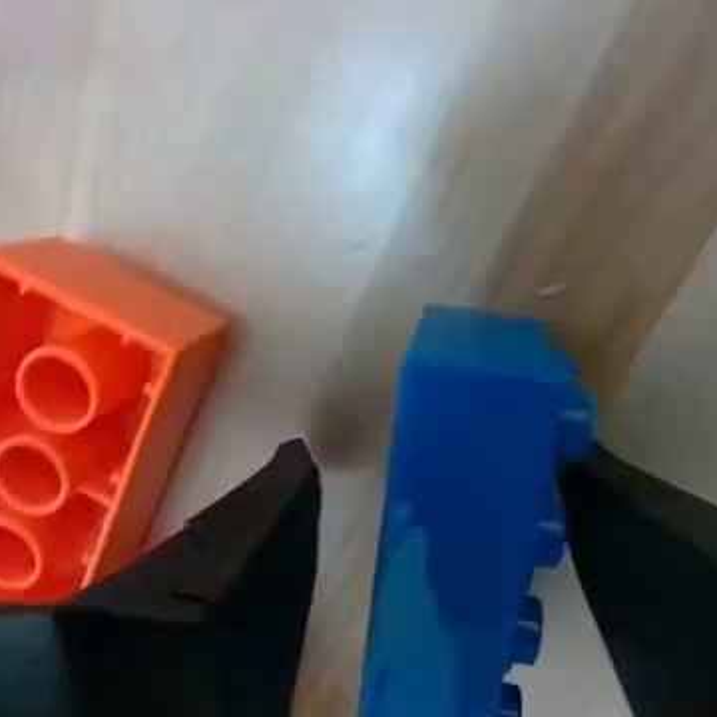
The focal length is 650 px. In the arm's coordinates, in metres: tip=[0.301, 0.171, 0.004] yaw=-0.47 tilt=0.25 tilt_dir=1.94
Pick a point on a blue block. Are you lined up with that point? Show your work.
Blue block: at (473, 496)
Where the gripper would land: (440, 476)
Gap right in the image ≈ 0.007 m
Gap up in the image ≈ 0.008 m (measured parallel to the ground, though from here the point appears below the landing spot)
Image right, in the arm's axes = (cos(yaw), sin(yaw)) = (cos(-0.47), sin(-0.47)) = (0.892, -0.453)
Image up, in the arm's axes = (-sin(yaw), cos(yaw)) = (0.453, 0.892)
Move = gap right · image right + gap up · image up = 0.007 · (0.892, -0.453) + 0.008 · (0.453, 0.892) = (0.010, 0.004) m
New position = tip + move = (0.301, 0.171) + (0.010, 0.004) = (0.311, 0.175) m
Length of the move = √(0.010² + 0.004²) = 0.011 m
Lined up (within 0.02 m)? 0.011 < 0.02, so yes
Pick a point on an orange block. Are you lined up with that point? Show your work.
Orange block: at (56, 449)
Where the gripper would land: (440, 476)
Gap right in the image ≈ -0.051 m
Gap up in the image ≈ 0.010 m
Image right, in the arm's axes = (cos(yaw), sin(yaw)) = (cos(-0.47), sin(-0.47)) = (0.892, -0.453)
Image up, in the arm's axes = (-sin(yaw), cos(yaw)) = (0.453, 0.892)
Move = gap right · image right + gap up · image up = -0.051 · (0.892, -0.453) + 0.010 · (0.453, 0.892) = (-0.041, 0.032) m
New position = tip + move = (0.301, 0.171) + (-0.041, 0.032) = (0.260, 0.203) m
Length of the move = √((-0.041)² + 0.032²) = 0.052 m
Lined up (within 0.02 m)? 0.052 ≥ 0.02, so no
